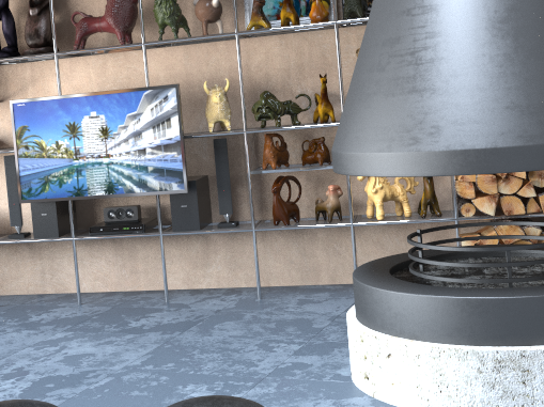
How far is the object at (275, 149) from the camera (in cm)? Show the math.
Endpoints: (275, 133), (275, 169)
Real span ~ 21.2 cm
Apparent span = 169 - 133 = 36 px
Focal length ~ 950 px
Distance = focal length * real span / apparent span = 950 * 21.2 / 36 = 559.4 cm
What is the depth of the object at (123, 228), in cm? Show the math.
Endpoints: (89, 229), (157, 226)
Real span ~ 42.5 cm
Apparent span = sqrt((157 - 89)**2 + (229 - 226)**2) = 68 px
Distance = focal length * real span / apparent span = 950 * 42.5 / 68 = 593.8 cm
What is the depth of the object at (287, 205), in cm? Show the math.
Endpoints: (286, 175), (286, 225)
Real span ~ 29.6 cm
Apparent span = 225 - 175 = 50 px
Distance = focal length * real span / apparent span = 950 * 29.6 / 50 = 562.4 cm
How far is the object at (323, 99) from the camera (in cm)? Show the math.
Endpoints: (320, 75), (327, 122)
Real span ~ 28.1 cm
Apparent span = sqrt((327 - 320)**2 + (122 - 75)**2) = 48 px
Distance = focal length * real span / apparent span = 950 * 28.1 / 48 = 556.1 cm
